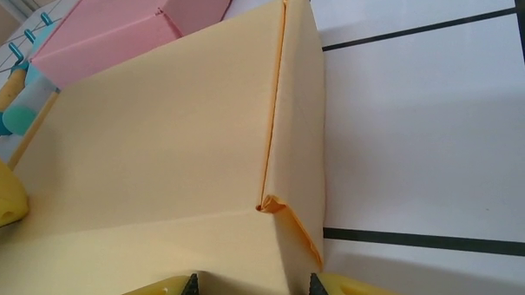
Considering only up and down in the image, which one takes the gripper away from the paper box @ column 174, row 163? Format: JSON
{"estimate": "down"}
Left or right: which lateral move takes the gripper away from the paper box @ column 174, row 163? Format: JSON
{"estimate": "right"}
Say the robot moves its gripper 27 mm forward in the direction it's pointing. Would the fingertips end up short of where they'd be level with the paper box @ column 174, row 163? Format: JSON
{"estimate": true}
